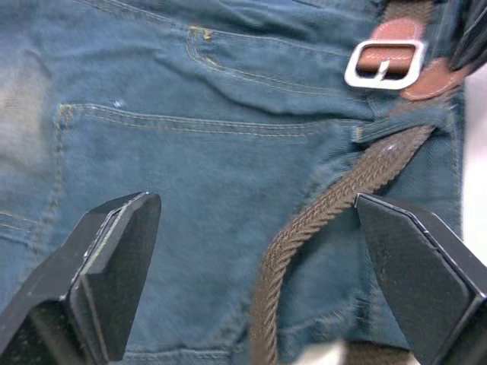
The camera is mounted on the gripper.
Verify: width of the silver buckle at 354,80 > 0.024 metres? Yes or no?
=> yes
